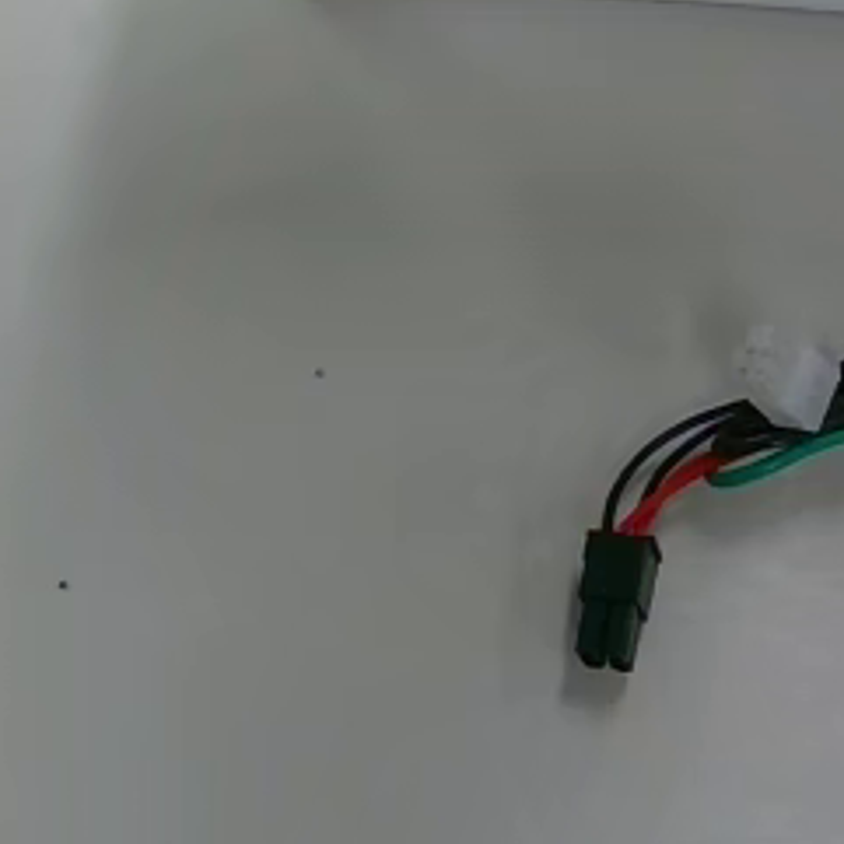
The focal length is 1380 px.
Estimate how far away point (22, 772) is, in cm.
26.3
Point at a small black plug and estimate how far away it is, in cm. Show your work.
Location: (618, 579)
Opposite edges: (604, 666), (626, 535)
Size in the image = √((626 − 604)² + (666 − 535)²) = 133 px
Actual size ≈ 2.6 cm
Depth = focal length × actual size / size in the image = 1380 × 2.6 / 133 = 27.0 cm
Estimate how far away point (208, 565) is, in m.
0.283
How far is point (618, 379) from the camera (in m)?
0.305
